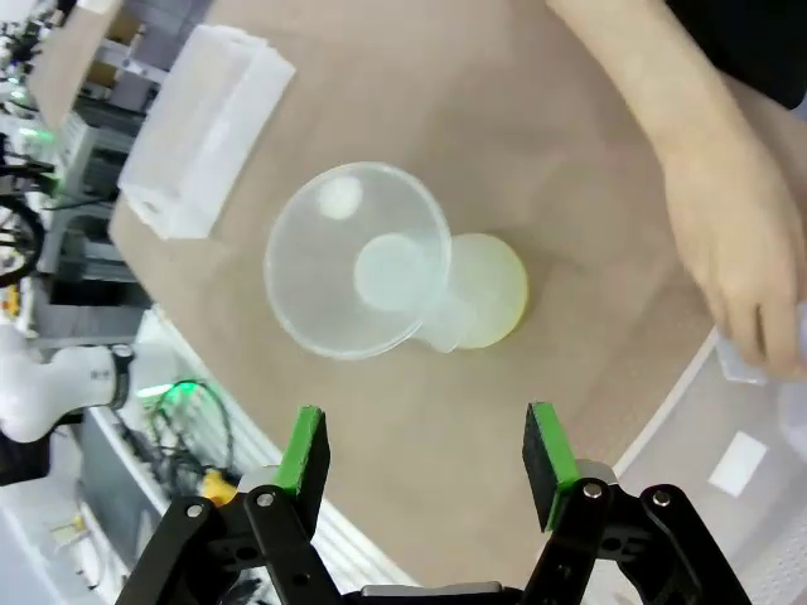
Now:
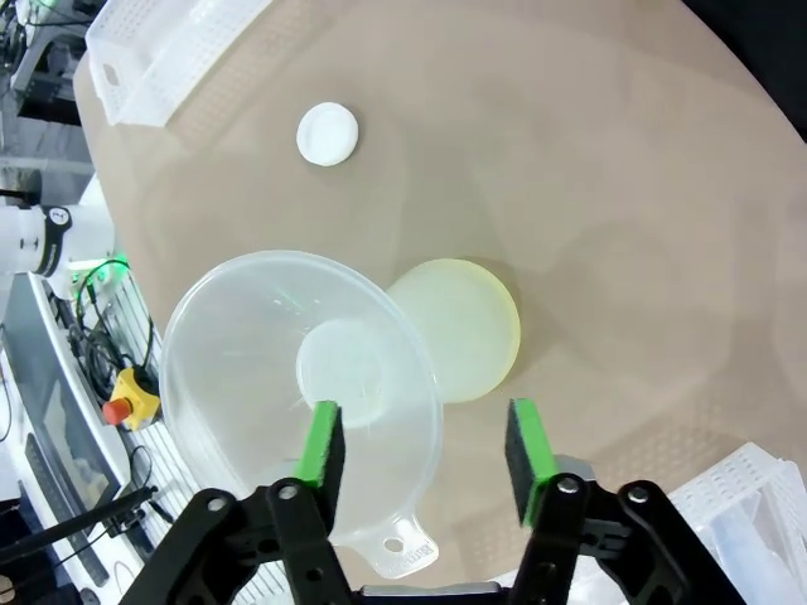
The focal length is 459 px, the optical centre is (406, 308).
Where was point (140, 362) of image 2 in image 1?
[223, 465]
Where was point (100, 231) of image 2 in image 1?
[162, 361]
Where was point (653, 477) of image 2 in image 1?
[686, 346]
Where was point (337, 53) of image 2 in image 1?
[331, 137]
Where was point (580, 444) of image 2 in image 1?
[613, 343]
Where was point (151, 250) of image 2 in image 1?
[220, 338]
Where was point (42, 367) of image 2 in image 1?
[127, 505]
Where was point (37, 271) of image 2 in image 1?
[110, 403]
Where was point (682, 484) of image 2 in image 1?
[714, 342]
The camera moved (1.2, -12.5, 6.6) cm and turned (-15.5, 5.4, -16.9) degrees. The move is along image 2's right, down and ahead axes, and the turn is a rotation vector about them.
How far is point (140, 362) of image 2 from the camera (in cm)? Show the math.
Match in image 1: (223, 465)
Lens distortion: too large to triangulate
Estimated depth ≈ 69.8 cm
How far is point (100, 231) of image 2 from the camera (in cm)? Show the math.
Match in image 1: (162, 361)
Lens distortion: too large to triangulate
Estimated depth ≈ 65.9 cm
